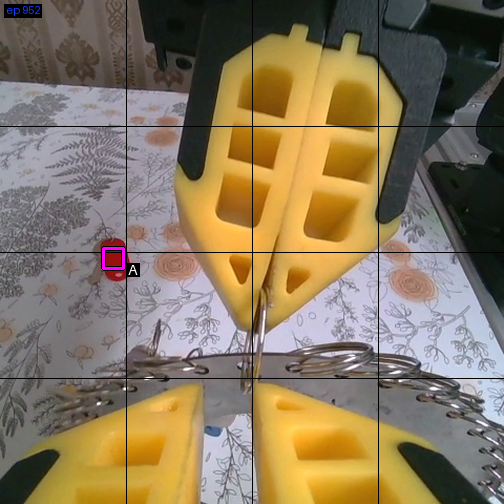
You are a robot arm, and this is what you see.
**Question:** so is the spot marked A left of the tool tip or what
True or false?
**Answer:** true

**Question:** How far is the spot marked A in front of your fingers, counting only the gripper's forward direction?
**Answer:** 24 centimeters or so.

